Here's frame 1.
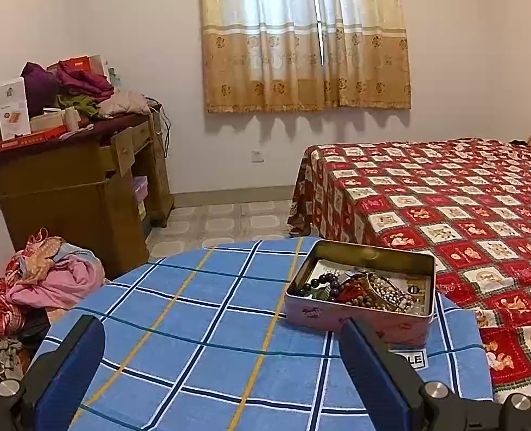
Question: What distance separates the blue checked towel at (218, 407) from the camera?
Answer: Around 31 centimeters.

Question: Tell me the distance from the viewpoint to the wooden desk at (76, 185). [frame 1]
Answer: About 118 centimeters.

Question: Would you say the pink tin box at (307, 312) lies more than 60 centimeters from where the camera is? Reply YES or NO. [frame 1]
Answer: NO.

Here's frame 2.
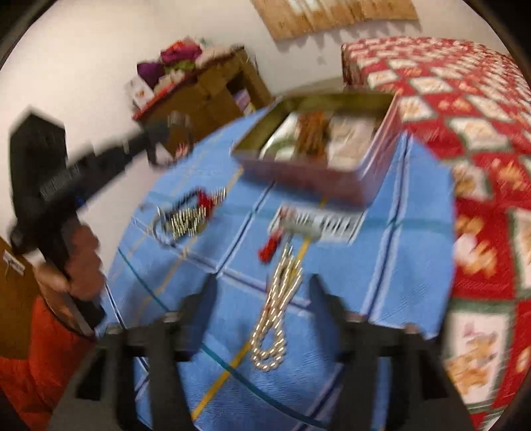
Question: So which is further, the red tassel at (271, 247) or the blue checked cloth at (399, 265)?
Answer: The red tassel lies farther out.

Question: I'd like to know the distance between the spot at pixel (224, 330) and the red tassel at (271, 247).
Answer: Looks like 9 centimeters.

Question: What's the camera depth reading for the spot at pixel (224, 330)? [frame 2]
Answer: Looks like 17 centimeters.

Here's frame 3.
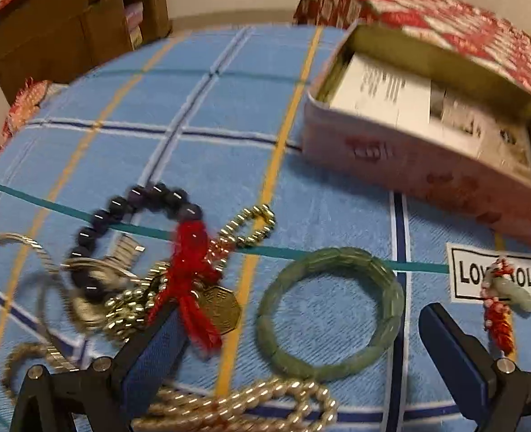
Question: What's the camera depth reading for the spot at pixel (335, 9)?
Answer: Somewhere near 68 centimeters.

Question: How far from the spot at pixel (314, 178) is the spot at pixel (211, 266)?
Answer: Around 8 centimeters, point to point.

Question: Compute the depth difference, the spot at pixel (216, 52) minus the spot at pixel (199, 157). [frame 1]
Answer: My estimate is -32 centimeters.

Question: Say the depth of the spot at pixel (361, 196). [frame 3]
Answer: 16 centimeters or so.

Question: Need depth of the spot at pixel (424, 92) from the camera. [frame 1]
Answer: It's 224 centimeters away.

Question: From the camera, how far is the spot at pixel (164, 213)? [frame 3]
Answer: Its depth is about 15 centimeters.

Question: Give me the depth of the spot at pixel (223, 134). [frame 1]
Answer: It's roughly 231 centimeters from the lens.

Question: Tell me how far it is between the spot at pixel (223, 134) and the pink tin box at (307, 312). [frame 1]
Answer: Roughly 205 centimeters.

